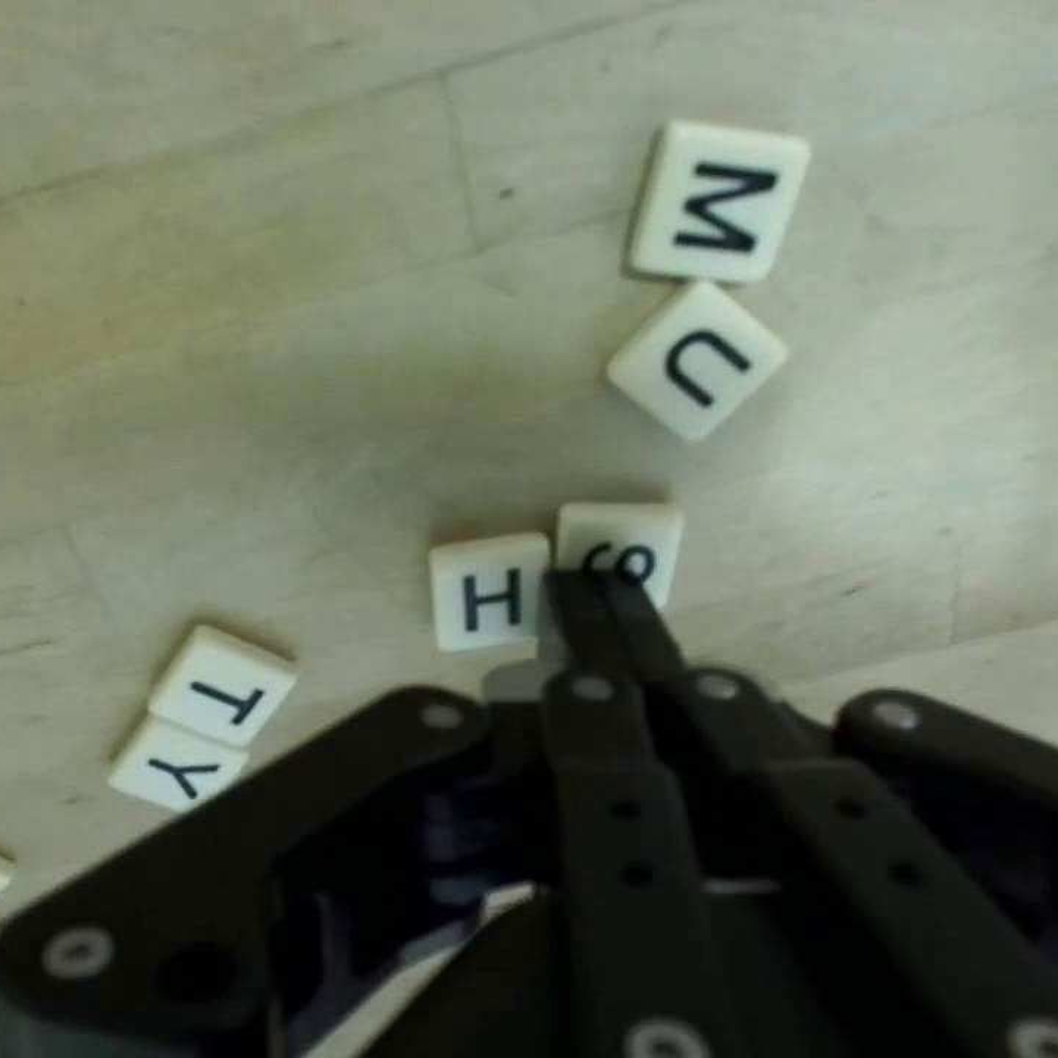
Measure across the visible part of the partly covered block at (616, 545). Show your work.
Real span ≈ 2.0 cm
Opposite edges: (556, 534), (676, 557)
Span in pixels = √((676 − 556)² + (557 − 534)²) = 122 px
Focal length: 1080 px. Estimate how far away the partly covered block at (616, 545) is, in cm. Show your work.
Distance = focal length × real span ÷ span in pixels = 1080 × 2.0 ÷ 122 = 17.7 cm
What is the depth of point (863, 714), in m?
0.121
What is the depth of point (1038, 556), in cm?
17.8
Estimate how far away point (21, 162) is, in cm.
13.0
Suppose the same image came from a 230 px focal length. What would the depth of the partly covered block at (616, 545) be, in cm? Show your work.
Distance = focal length × real span ÷ span in pixels = 230 × 2.0 ÷ 122 = 3.8 cm
